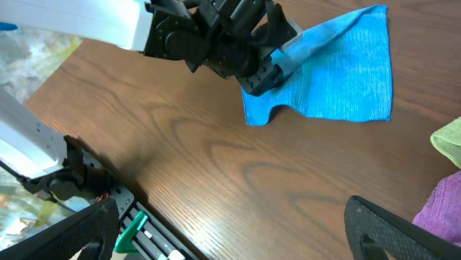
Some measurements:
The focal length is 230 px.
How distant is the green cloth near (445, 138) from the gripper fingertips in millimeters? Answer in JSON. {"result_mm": 396}
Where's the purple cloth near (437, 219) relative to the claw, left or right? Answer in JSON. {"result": "right"}
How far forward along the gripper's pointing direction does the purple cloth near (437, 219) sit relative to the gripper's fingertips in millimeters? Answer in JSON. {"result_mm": 160}
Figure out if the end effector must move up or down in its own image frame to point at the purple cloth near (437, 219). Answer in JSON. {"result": "down"}
